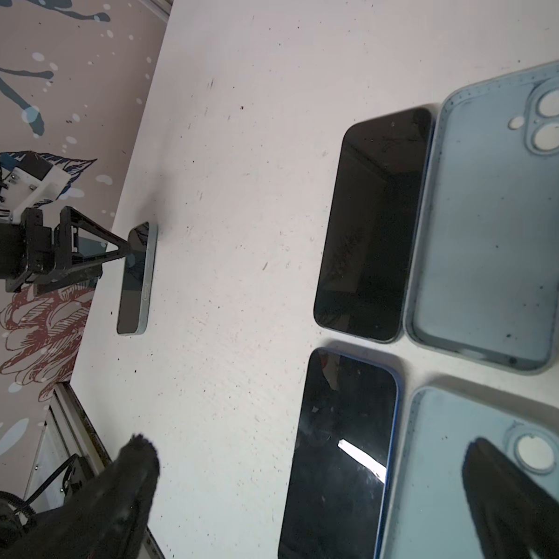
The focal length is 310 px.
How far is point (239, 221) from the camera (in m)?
0.329
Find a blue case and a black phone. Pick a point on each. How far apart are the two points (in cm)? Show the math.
Blue case: pixel (486, 289), depth ~ 17.1 cm
Black phone: pixel (371, 231), depth ~ 21.7 cm
Difference across the image ~ 6.4 cm
Depth difference = 21.7 - 17.1 = 4.6 cm
Distance = sqrt(difference across the image**2 + depth difference**2) = sqrt(6.4**2 + 4.6**2) = 7.9 cm
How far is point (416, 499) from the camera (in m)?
0.176
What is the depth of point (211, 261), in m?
0.349
